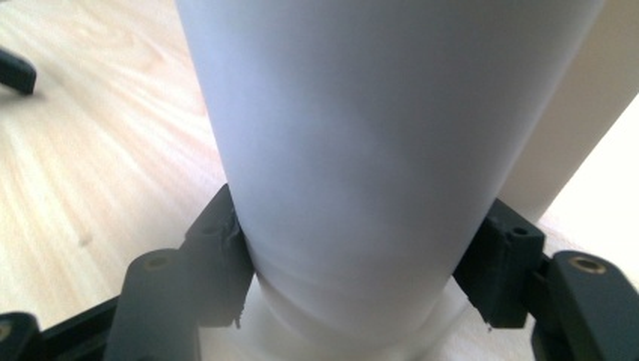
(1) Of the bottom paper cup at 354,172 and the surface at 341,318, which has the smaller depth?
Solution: the bottom paper cup at 354,172
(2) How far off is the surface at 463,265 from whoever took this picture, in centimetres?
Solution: 8.4 centimetres
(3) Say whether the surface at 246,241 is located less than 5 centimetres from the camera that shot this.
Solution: no
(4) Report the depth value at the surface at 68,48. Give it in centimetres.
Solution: 28.3 centimetres
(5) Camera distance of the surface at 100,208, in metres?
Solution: 0.159 metres
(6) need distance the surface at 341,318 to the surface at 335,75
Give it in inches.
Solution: 2.3 inches
